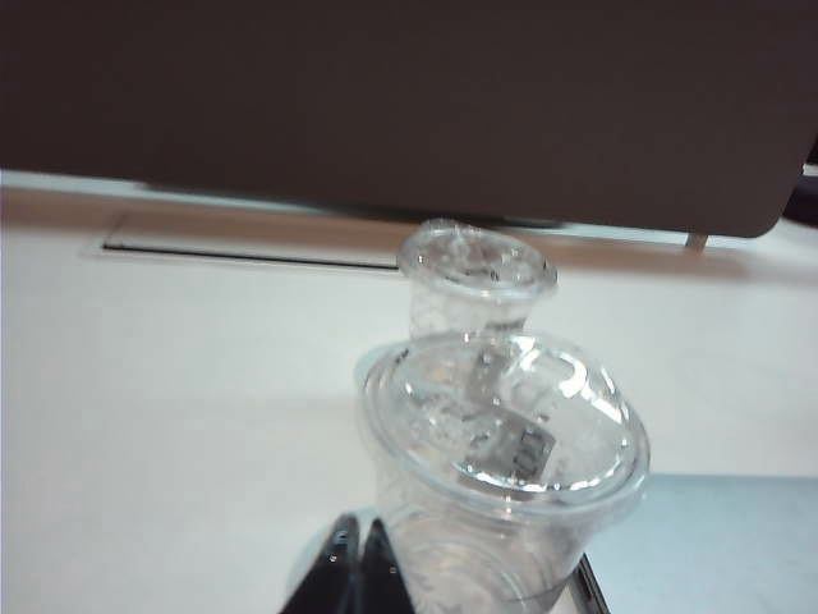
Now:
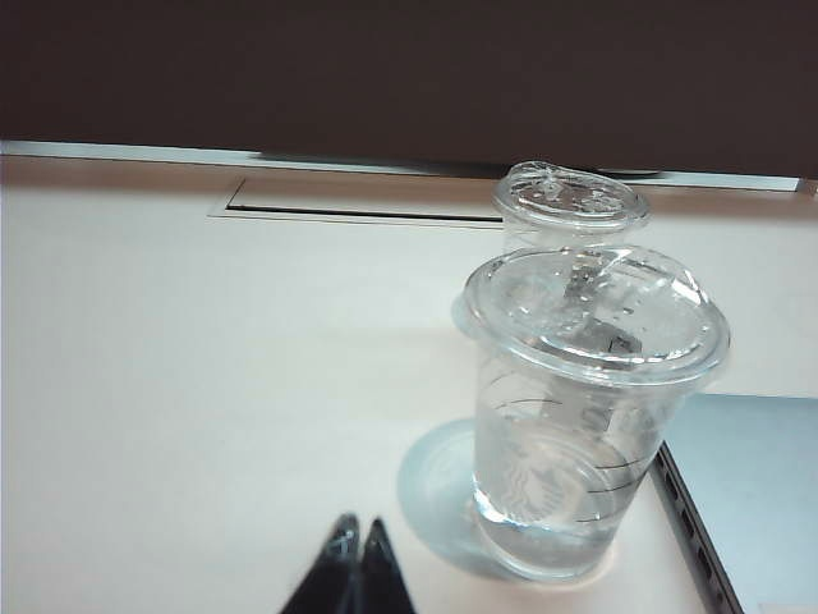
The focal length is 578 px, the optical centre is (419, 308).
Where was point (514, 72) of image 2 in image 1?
[421, 118]
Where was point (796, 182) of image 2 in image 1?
[686, 236]
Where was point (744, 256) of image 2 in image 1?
[640, 312]
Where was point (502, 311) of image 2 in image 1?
[407, 422]
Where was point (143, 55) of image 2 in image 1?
[9, 73]
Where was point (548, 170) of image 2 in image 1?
[457, 229]
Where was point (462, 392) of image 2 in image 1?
[361, 472]
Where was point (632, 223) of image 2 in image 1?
[540, 292]
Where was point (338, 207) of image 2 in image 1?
[231, 250]
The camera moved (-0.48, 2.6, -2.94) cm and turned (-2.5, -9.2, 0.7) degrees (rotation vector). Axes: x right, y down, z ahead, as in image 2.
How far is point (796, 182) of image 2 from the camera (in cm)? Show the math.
Same point in image 1: (686, 236)
Lens distortion: small
Corrected for the turn = (686, 236) rotated by (2.5, 9.2, -0.7) degrees = (810, 198)
Disparity in y = 198 - 182 = 16 px
Pixels from centre = 198 - 308 = -110 px
Depth = (focal length · move down - pixels from centre · move ahead) / disparity = (578 · 2.6 - (-110) · (-2.94)) / 16 = (1502.8 - 323.4) / 16 = 1179.4 / 16 = 73.7 cm
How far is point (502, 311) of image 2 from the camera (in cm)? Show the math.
Same point in image 1: (407, 422)
Lens distortion: small
Corrected for the turn = (407, 422) rotated by (2.5, 9.2, -0.7) degrees = (501, 397)
Disparity in y = 397 - 311 = 86 px
Pixels from centre = 397 - 308 = 89 px
Depth = (focal length · move down - pixels from centre · move ahead) / disparity = (578 · 2.6 - 89 · (-2.94)) / 86 = (1502.8 - (-261.66)) / 86 = 1764.46 / 86 = 20.5 cm
